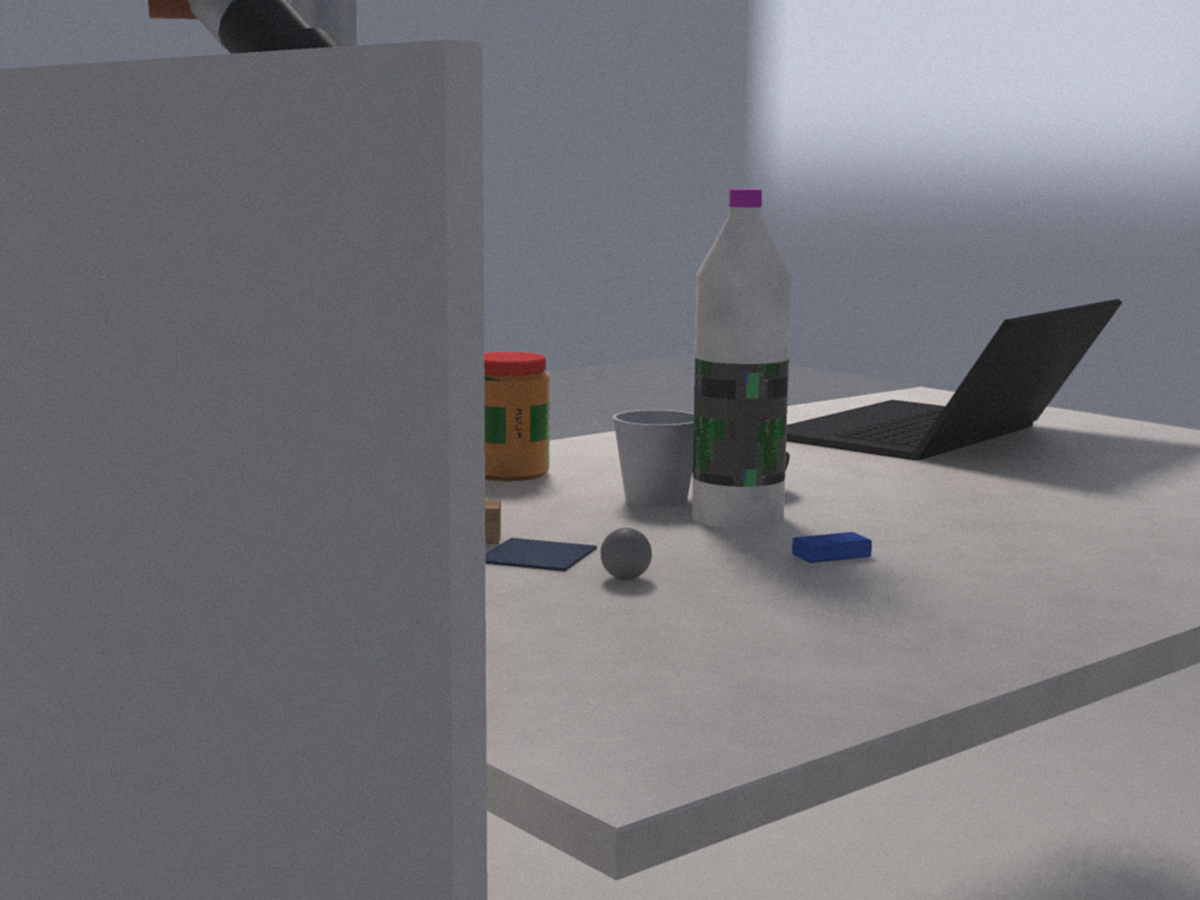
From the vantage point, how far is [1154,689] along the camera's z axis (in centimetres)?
314.3

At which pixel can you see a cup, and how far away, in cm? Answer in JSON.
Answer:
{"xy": [655, 456], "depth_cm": 158.8}

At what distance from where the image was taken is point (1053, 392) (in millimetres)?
2034

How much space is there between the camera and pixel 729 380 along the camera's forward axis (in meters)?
1.497

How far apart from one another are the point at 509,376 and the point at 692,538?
319mm

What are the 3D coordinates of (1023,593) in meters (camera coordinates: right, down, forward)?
(0.341, 0.116, 1.314)

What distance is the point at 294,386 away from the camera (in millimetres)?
846

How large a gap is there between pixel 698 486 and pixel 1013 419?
0.618 meters

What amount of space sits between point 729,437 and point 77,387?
2.092 ft

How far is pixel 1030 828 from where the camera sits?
250.9cm

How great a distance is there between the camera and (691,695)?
1070 millimetres

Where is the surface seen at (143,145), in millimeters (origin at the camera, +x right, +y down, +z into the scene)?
(-266, -177, 949)

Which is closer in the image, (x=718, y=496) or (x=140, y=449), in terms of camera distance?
(x=140, y=449)

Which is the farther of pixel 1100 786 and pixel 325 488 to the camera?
pixel 1100 786

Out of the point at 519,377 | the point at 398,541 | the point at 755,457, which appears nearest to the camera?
the point at 398,541

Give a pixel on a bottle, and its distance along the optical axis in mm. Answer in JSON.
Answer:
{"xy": [741, 373], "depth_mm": 1493}

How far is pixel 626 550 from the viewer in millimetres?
1323

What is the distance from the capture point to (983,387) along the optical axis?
6.000 ft

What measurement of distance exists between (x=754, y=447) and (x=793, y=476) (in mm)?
258
